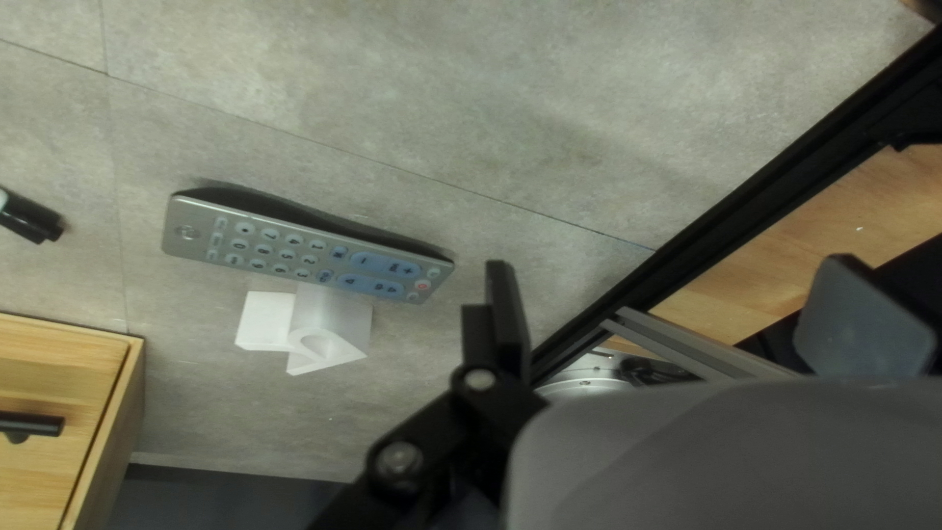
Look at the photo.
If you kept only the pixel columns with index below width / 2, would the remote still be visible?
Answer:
Yes
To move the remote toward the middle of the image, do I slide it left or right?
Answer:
Right
